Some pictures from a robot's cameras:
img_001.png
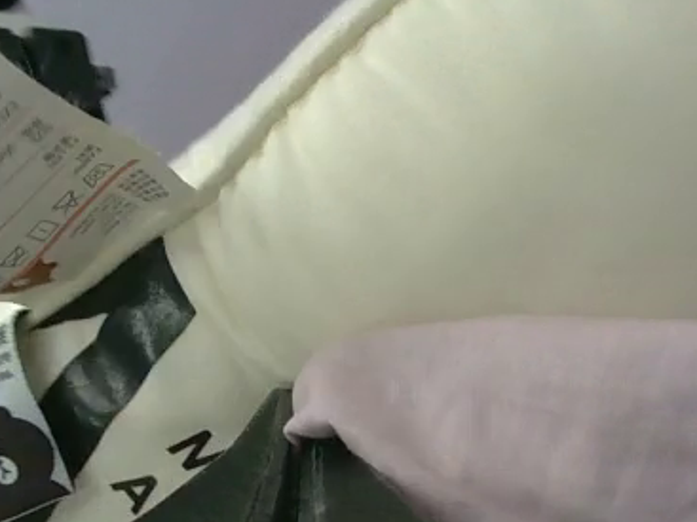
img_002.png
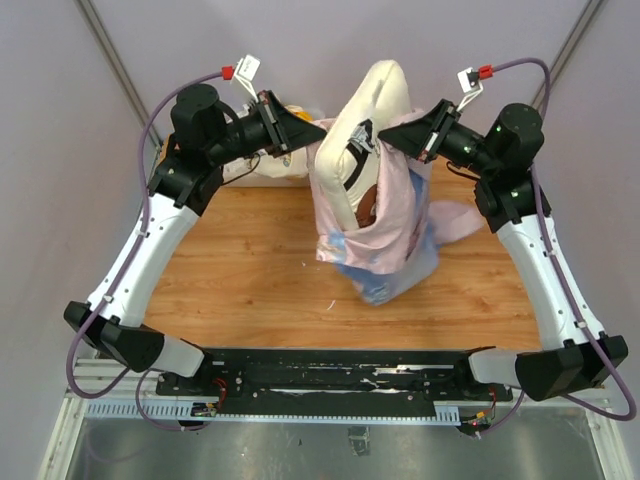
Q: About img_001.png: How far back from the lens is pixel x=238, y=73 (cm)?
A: Looking through the camera, pixel x=238, y=73 is about 81.3 cm away.
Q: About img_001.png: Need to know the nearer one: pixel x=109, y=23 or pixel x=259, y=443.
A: Looking at pixel x=109, y=23 and pixel x=259, y=443, the camera sits closer to pixel x=259, y=443.
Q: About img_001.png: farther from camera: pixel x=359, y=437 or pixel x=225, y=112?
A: Seen from the camera, of pixel x=359, y=437 and pixel x=225, y=112 the further one is pixel x=225, y=112.
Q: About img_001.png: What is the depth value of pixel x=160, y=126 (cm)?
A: Pixel x=160, y=126 lies at roughly 80.0 cm from the camera.
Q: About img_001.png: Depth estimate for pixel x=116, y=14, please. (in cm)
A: From where the picture was taken, pixel x=116, y=14 is about 75.0 cm away.
